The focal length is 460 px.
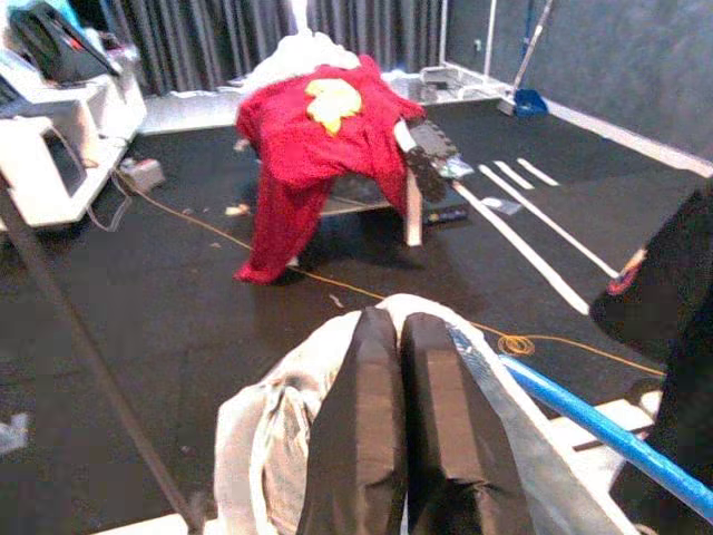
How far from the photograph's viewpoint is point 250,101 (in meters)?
1.631

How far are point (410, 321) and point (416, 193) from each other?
1446 mm

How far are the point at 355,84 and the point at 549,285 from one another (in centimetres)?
90.7

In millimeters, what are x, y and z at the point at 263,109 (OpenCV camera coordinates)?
(-325, -534, 1501)

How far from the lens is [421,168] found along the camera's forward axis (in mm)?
1202

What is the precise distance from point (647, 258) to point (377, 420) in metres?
0.649

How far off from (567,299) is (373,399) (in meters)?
1.445

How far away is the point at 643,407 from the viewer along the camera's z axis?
3.495 ft

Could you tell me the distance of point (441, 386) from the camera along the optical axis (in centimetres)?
7.0

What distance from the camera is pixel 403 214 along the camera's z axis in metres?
1.362

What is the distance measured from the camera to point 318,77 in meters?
1.524

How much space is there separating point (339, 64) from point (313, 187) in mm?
679

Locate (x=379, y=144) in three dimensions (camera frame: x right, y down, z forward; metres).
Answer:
(0.051, -0.354, 1.272)

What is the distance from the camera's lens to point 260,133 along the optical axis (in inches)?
59.18

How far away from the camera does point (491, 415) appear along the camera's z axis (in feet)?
0.229

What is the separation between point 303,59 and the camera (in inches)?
64.72

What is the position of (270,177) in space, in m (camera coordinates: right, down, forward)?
(-0.252, -0.256, 1.253)
